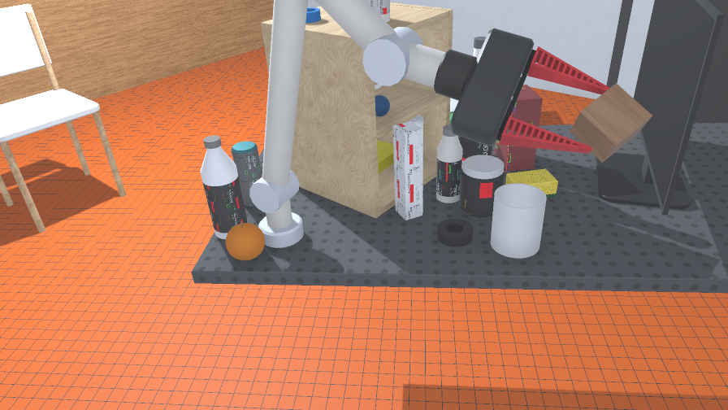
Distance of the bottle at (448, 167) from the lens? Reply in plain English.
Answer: Along the camera's viewing axis, the bottle at (448, 167) is 1.071m out.
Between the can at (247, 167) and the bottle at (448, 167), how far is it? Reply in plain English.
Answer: The vector from the bottle at (448, 167) to the can at (247, 167) has a length of 0.410m.
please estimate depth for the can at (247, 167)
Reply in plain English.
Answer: The distance between the camera and the can at (247, 167) comes out to 1.092m.
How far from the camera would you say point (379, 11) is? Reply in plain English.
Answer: Point (379, 11) sits 0.983m from the camera.
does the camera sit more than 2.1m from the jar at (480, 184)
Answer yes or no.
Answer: no
